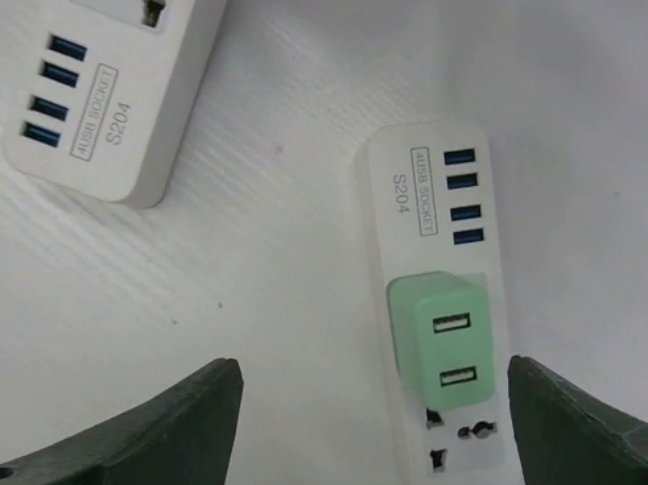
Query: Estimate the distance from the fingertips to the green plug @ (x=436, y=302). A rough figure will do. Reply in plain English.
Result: Around 4 cm to the green plug @ (x=436, y=302).
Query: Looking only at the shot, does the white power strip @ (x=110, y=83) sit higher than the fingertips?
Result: Yes.
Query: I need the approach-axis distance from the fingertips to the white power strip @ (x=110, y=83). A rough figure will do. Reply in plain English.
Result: Looks like 10 cm.
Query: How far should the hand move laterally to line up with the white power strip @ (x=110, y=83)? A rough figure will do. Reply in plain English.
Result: 9 cm to the left to line up with the white power strip @ (x=110, y=83).
